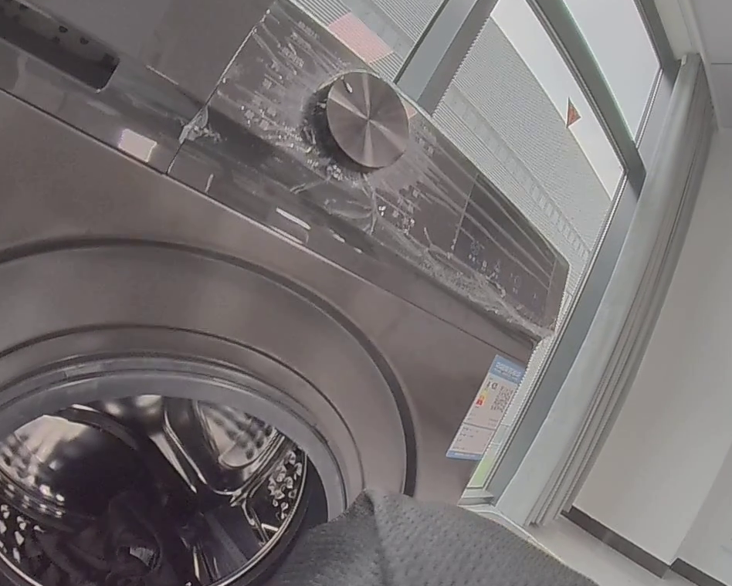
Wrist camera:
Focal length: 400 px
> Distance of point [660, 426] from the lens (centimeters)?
185.5 centimeters
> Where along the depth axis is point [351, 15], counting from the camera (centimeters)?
99.4 centimeters
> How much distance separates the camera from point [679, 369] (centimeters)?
188.8 centimeters
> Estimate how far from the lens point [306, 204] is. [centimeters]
22.7 centimeters
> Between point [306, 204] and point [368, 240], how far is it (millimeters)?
48 millimeters
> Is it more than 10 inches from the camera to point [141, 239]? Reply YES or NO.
NO
